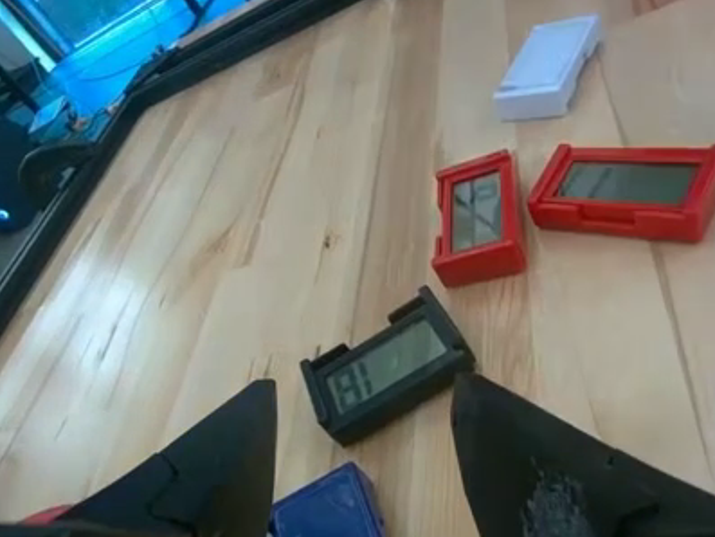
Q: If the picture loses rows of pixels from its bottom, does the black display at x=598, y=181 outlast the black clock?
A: Yes.
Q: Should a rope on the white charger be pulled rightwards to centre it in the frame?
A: No.
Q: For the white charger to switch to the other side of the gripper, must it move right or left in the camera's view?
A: Left.
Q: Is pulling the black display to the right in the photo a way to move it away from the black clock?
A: Yes.
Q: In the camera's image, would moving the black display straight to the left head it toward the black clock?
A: Yes.
